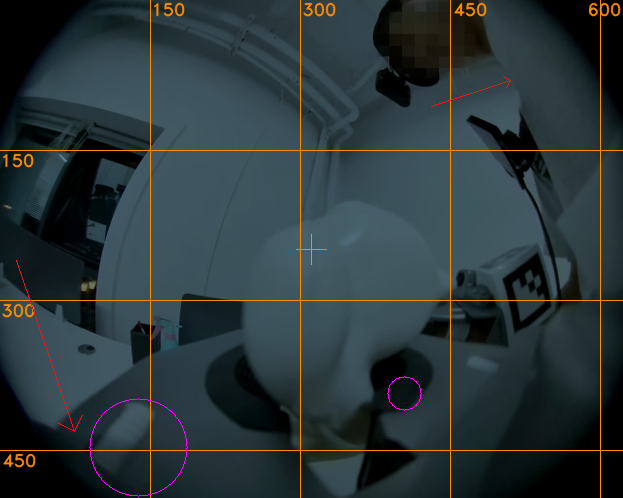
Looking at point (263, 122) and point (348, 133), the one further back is point (348, 133).
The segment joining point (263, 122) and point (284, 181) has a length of 523 millimeters.
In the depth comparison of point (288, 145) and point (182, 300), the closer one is point (182, 300).
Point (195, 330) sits 394 millimeters from the camera.
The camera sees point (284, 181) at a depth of 983 millimeters.
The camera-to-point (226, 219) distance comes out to 726 millimeters.
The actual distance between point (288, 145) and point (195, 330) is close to 1300 millimeters.
